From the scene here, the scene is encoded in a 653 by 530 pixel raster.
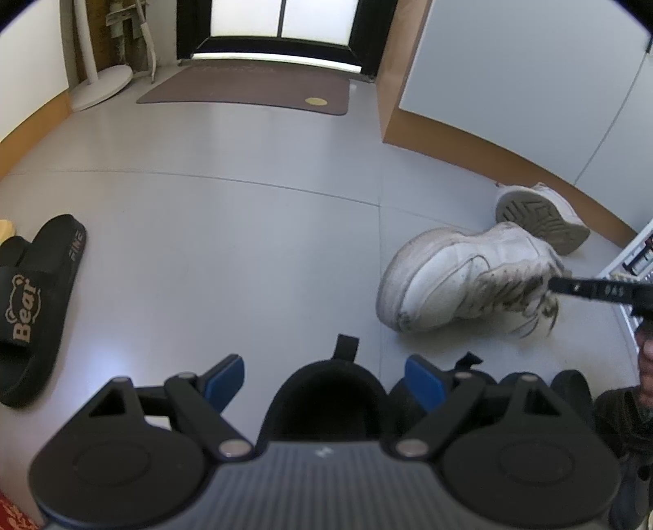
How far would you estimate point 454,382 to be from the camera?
0.102m

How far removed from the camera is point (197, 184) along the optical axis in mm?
423

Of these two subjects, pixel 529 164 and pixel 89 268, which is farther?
pixel 529 164

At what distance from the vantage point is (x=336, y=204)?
0.436m

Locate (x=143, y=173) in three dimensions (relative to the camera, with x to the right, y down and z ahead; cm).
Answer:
(-31.1, -19.6, 42.7)

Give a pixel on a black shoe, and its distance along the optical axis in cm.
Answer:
(326, 412), 20.3 cm

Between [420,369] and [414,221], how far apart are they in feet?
1.180

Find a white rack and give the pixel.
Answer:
(628, 260)

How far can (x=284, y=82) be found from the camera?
72.7cm

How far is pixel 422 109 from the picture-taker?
49.1 cm

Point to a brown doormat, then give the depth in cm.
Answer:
[249,87], 68.3 cm

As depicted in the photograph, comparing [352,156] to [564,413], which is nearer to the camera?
[564,413]

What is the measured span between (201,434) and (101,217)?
0.451 metres

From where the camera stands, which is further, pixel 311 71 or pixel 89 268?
pixel 311 71

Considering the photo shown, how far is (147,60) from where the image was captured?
742 millimetres

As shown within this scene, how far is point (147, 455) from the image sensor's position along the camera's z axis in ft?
0.162

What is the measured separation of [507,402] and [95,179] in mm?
622

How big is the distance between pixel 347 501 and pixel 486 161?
70.1 cm

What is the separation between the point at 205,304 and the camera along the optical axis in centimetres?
31.3

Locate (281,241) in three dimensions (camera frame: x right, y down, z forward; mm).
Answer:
(-55, -57, 379)
